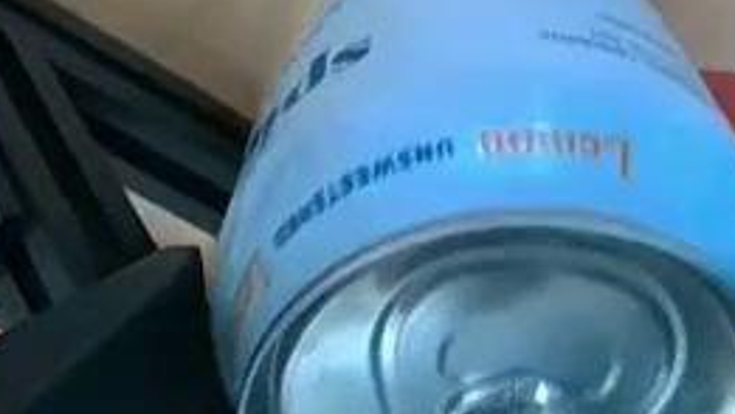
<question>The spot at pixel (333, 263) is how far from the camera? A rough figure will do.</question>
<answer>About 3 inches from the camera.</answer>
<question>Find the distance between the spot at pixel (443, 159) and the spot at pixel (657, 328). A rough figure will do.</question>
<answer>About 1 inch, straight-line.</answer>
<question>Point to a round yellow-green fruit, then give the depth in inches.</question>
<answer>I don't see any round yellow-green fruit in this image.</answer>
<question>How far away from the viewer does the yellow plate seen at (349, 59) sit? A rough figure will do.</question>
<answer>I can't spot any yellow plate.</answer>
